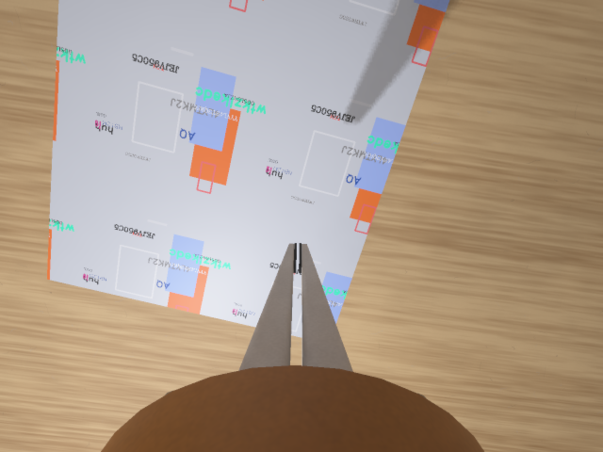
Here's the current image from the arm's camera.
Which is nearer to us in this shot, pixel (522, 420) or pixel (150, 83)? -> pixel (150, 83)
Which is nearer to us in this shot, pixel (279, 23) or pixel (526, 450)? -> pixel (279, 23)
Which is nearer to us in this shot, pixel (506, 111) or pixel (71, 319)? -> pixel (506, 111)
Can you tell how far pixel (467, 417) is from the camera? Measure in metres. Just the number. -> 0.295
Please compute the straight-line distance between pixel (522, 420) and pixel (71, 319). Measure in metres. Just the number. -> 0.368
